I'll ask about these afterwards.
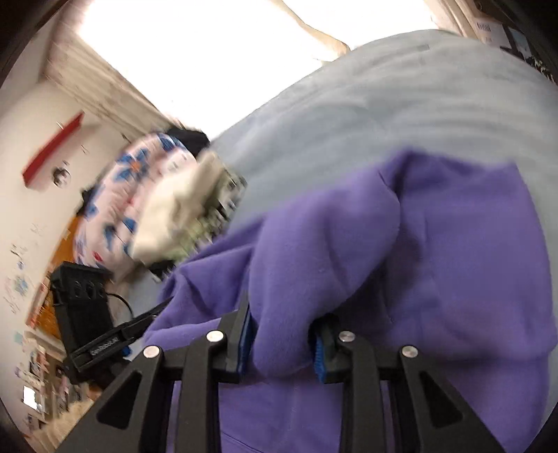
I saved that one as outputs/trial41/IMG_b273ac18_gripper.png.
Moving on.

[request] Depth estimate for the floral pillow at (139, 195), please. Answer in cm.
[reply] 74.4 centimetres
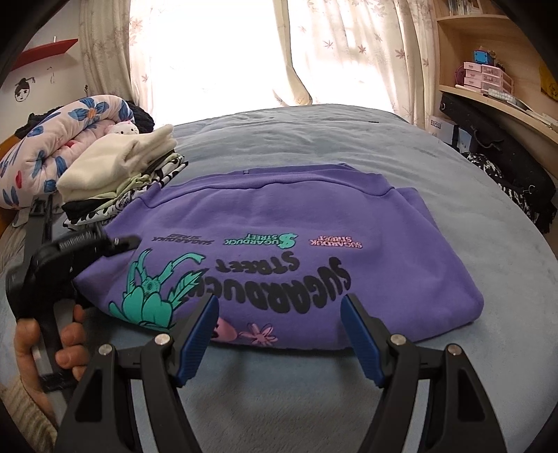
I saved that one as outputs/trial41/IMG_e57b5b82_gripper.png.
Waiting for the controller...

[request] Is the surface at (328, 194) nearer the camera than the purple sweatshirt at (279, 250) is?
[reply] Nope
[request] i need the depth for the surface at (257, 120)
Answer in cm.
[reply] 81.2 centimetres
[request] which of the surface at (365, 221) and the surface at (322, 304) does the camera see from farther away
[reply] The surface at (365, 221)
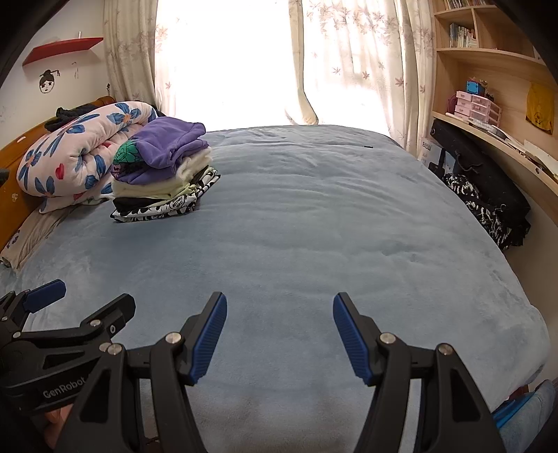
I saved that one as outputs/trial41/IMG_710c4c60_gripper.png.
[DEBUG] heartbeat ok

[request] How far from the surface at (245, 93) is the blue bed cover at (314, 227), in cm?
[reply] 117.5 centimetres
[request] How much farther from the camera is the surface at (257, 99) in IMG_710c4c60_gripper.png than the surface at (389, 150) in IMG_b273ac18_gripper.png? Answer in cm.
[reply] 88.9 centimetres
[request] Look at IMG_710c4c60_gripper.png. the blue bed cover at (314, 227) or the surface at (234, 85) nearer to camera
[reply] The blue bed cover at (314, 227)
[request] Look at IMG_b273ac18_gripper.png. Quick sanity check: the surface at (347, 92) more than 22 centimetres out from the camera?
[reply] Yep
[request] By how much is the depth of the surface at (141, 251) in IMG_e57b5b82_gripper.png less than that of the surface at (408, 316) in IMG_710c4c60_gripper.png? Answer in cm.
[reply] 8.8 centimetres
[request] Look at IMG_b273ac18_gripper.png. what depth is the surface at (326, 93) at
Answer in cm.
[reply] 49.9 centimetres
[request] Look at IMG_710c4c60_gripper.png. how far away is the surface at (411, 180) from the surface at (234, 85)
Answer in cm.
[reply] 117.8 centimetres
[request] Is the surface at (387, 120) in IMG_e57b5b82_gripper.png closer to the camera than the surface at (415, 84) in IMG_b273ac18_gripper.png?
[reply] Nope
